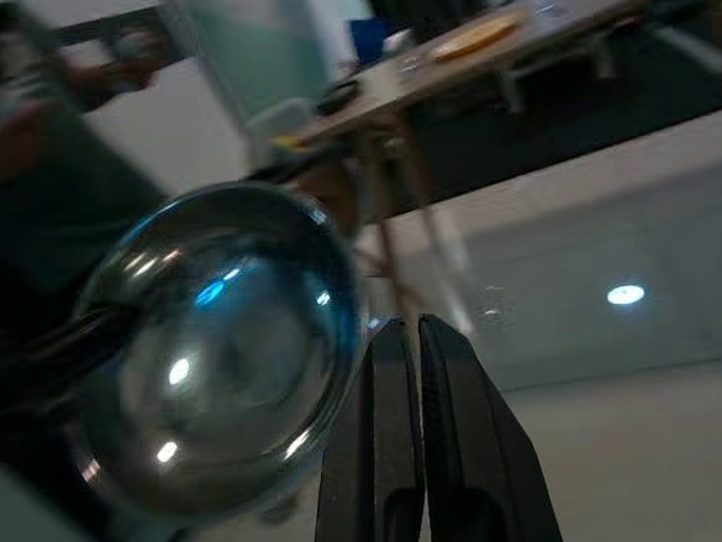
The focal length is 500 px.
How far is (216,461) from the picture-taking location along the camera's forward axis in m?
0.225

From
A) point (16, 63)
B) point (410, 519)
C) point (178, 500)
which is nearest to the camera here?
point (410, 519)

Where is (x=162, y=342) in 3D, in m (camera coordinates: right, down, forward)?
(-0.103, 0.037, 0.259)

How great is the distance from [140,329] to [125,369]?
22mm

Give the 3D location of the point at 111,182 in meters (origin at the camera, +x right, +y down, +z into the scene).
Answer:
(-0.477, -0.170, 0.954)

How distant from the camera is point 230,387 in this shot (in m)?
0.246

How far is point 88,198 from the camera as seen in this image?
930mm

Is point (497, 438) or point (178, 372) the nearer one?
point (497, 438)

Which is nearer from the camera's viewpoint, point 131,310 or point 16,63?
point 131,310

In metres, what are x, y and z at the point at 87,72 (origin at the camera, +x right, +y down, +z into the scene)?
(-0.528, -0.383, 0.960)

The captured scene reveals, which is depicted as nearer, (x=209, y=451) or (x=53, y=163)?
(x=209, y=451)

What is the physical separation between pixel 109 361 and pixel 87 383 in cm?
1.7

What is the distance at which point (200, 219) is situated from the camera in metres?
0.264

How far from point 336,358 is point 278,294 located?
55mm

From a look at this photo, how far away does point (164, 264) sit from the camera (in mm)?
269

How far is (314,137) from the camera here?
105.5cm

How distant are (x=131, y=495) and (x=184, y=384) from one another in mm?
54

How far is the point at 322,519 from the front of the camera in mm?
68

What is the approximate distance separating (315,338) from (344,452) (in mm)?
160

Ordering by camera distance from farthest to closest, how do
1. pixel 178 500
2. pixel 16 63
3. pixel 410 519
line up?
pixel 16 63 > pixel 178 500 > pixel 410 519

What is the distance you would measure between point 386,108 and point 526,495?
0.981m

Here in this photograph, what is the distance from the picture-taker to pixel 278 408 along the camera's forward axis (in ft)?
0.749

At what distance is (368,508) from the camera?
67mm
